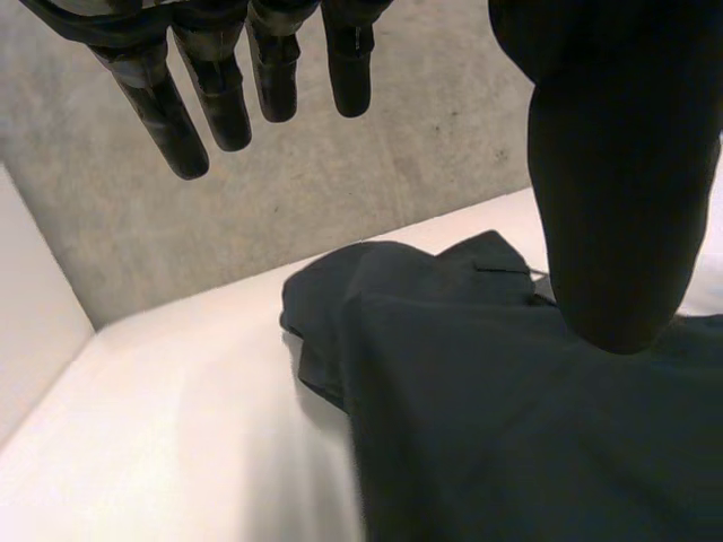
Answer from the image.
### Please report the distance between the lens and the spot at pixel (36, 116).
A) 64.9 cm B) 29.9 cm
A)

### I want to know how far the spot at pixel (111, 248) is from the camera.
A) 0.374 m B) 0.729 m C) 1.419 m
B)

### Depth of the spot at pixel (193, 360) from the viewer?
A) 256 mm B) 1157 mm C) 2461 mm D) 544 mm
D)

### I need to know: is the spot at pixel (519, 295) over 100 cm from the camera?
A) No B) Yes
A)

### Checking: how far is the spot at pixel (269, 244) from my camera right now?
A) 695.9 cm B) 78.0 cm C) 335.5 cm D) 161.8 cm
B)

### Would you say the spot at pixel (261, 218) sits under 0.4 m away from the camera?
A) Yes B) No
B)

